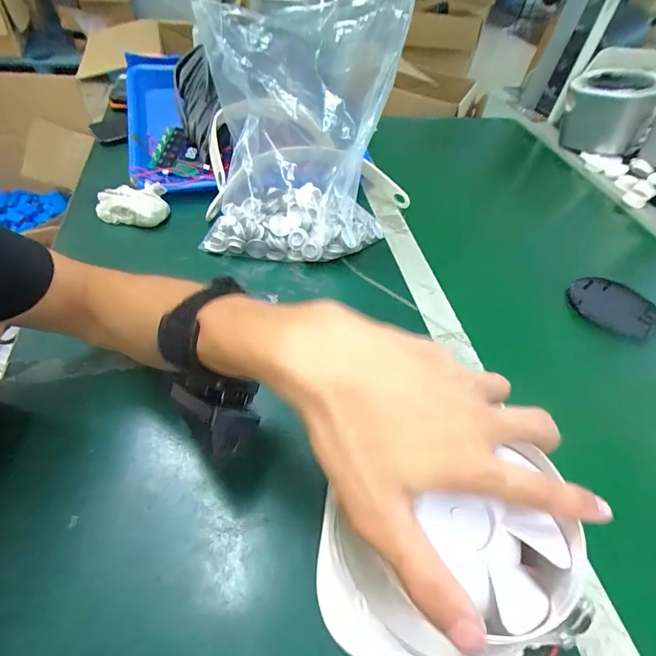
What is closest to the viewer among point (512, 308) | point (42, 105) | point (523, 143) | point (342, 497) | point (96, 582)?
point (342, 497)

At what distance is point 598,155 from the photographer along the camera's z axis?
2.291ft

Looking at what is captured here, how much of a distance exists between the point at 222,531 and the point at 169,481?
0.06 meters

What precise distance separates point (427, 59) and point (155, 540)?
2.59 meters

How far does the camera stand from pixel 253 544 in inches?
10.36

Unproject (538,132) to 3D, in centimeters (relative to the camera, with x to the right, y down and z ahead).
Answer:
(46.5, -43.3, 84.2)

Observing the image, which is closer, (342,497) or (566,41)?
(342,497)

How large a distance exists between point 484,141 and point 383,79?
58.5cm

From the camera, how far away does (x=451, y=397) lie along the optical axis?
0.18m

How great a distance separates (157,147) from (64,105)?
1.01 meters

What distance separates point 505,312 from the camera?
1.09 m

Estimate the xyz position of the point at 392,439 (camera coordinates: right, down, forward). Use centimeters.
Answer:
(2.7, 4.8, 16.3)

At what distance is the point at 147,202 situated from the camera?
46.4 cm

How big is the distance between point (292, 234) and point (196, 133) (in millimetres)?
234

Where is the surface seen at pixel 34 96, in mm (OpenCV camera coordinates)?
(-966, -760, 1253)

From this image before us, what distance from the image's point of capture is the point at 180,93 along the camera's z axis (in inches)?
21.38

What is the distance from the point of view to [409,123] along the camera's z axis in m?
0.77

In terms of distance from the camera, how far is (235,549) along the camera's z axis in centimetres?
26.1

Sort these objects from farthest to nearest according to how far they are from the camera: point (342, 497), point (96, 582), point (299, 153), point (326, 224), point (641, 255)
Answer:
point (641, 255)
point (299, 153)
point (326, 224)
point (96, 582)
point (342, 497)

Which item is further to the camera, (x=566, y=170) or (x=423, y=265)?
(x=566, y=170)

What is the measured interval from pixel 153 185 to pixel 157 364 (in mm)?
307

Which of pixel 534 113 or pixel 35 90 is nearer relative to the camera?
pixel 534 113

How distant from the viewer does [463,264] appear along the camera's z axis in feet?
3.63
